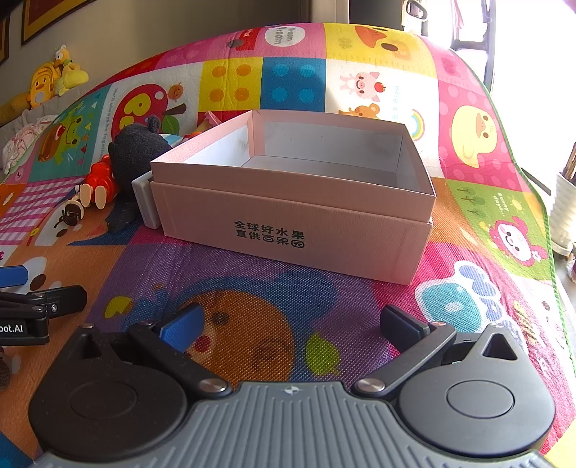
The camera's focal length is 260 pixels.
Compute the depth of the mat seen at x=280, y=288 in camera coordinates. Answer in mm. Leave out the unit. 171
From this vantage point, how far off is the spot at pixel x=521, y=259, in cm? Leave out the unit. 27.9
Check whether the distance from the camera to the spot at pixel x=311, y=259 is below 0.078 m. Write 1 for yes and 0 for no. 0
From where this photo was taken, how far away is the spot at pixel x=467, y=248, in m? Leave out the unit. 0.213
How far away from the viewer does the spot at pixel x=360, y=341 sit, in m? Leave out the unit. 0.139
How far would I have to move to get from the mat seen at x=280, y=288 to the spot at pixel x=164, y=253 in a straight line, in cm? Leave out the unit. 9.9
